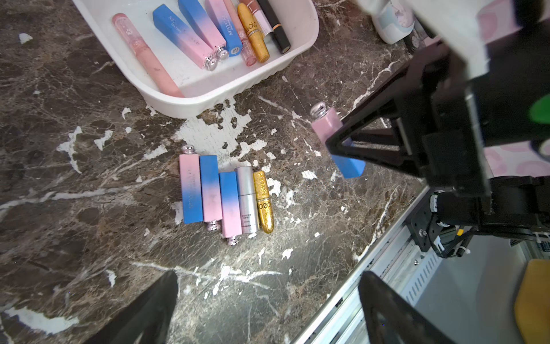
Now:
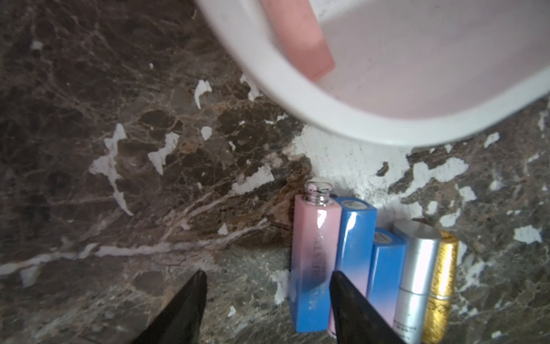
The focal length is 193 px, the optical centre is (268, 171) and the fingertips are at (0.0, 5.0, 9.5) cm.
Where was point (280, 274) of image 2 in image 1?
[177, 204]
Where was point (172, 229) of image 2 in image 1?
[106, 180]
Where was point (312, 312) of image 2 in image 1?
[192, 209]
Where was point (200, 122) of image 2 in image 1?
[125, 125]
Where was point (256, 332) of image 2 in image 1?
[164, 246]
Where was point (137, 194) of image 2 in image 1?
[85, 161]
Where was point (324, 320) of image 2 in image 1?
[199, 214]
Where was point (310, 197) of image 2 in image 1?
[184, 152]
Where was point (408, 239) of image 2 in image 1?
[237, 169]
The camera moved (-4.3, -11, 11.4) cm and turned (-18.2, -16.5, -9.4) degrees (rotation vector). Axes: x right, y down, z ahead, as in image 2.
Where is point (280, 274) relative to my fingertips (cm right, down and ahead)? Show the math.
Match in image 1: (177, 204)
Lens distortion: small
Without the rotation = (177, 204) rotated by (18.2, 16.5, 9.4) degrees = (239, 132)
Parallax in y = 132 - 274 = -142 px
Pixels from centre = 132 - 171 = -39 px
Depth = (focal length · move down - pixels from centre · move ahead) / parallax = (193 · (-11) - (-39) · 11.4) / (-142) = (-2123 - (-444.6)) / (-142) = -1678.4 / (-142) = 11.8 cm
Right of the camera ≈ 0.7 cm
Down from the camera ≈ 5.9 cm
From the fingertips = (right, down, depth) - fingertips = (0.7, 5.9, 11.8) - (0.0, 5.0, 9.5) = (0.7, 0.9, 2.3) cm
Between the fingers? no
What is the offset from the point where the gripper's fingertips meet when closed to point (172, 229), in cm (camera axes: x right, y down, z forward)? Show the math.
Match in image 1: (106, 180)
Lens distortion: small
Without the rotation = (106, 180) rotated by (18.2, 16.5, 9.4) degrees = (184, 101)
Parallax in y = 101 - 229 = -128 px
Pixels from centre = 101 - 171 = -70 px
Depth = (focal length · move down - pixels from centre · move ahead) / parallax = (193 · (-11) - (-70) · 11.4) / (-128) = (-2123 - (-798)) / (-128) = -1325 / (-128) = 10.4 cm
Right of the camera ≈ -5.1 cm
Down from the camera ≈ 2.9 cm
From the fingertips = (right, down, depth) - fingertips = (-5.1, 2.9, 10.4) - (0.0, 5.0, 9.5) = (-5.1, -2.1, 0.9) cm
Between the fingers? no
